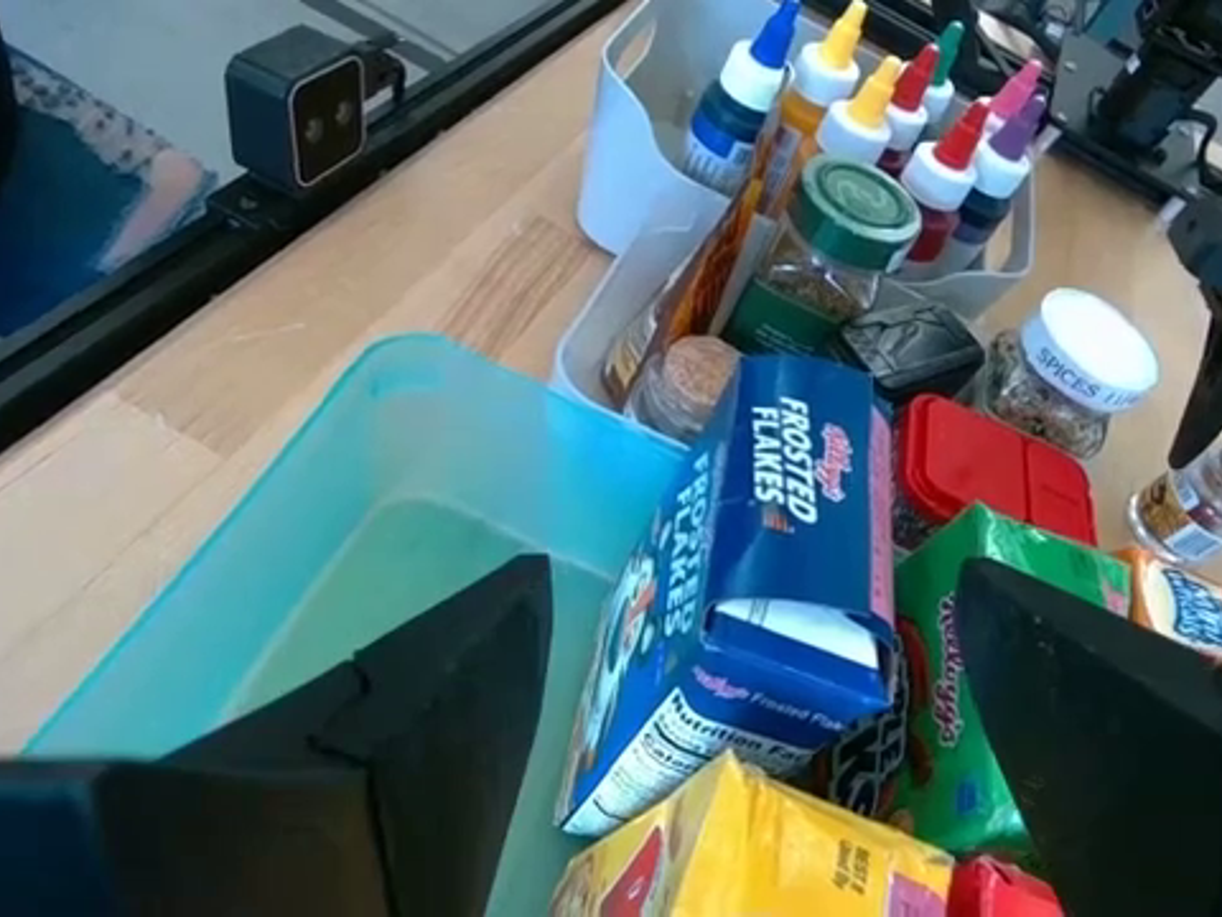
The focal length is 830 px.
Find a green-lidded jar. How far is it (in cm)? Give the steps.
Position in the image: (851, 225)
Edge pixels: (775, 242), (875, 293)
Apparent span = √((875 - 775)² + (293 - 242)²) = 112 px
True span ≈ 3.8 cm
Depth = focal length × true span / apparent span = 830 × 3.8 / 112 = 28.2 cm
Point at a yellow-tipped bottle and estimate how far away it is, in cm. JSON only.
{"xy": [823, 67], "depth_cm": 33.7}
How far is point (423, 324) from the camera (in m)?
0.32
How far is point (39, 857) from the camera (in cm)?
3.4
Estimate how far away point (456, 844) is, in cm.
7.4
